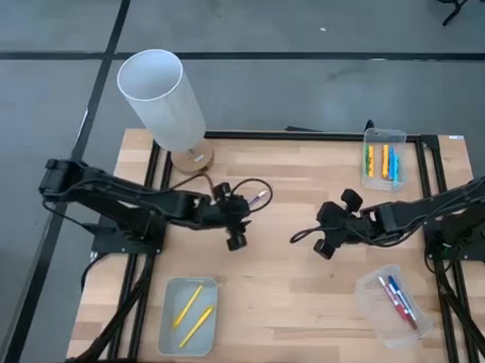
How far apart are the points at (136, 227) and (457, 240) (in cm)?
84.8
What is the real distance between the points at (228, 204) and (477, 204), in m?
0.52
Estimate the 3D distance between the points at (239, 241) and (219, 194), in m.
0.14
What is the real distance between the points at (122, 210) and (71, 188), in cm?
19.6
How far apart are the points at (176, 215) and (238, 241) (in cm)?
19.3
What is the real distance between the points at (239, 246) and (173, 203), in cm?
21.4
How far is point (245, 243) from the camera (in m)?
0.89
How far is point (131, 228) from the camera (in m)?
0.90
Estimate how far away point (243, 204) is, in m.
0.86
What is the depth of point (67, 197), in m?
0.69
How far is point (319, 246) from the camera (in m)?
0.83
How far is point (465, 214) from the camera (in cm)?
84.9
